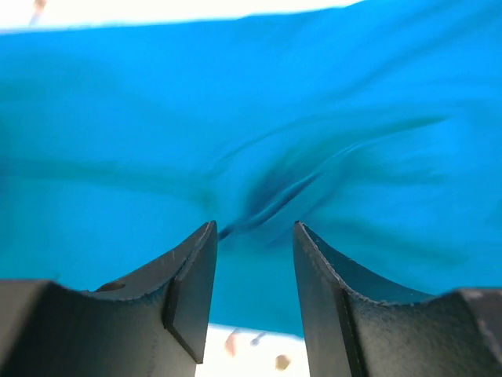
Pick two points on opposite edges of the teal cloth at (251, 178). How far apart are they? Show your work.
Real size ≈ 21.5 cm
Endpoints: (251, 16), (251, 326)
Size in the image = 326 - 16 = 310 px
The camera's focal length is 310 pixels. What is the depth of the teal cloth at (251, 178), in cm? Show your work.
Depth = focal length × real size / size in the image = 310 × 21.5 / 310 = 21.5 cm
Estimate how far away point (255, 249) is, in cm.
21.8
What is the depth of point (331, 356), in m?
0.076
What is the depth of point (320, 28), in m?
0.200
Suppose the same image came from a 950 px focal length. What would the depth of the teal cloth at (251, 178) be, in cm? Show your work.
Depth = focal length × real size / size in the image = 950 × 21.5 / 310 = 65.9 cm
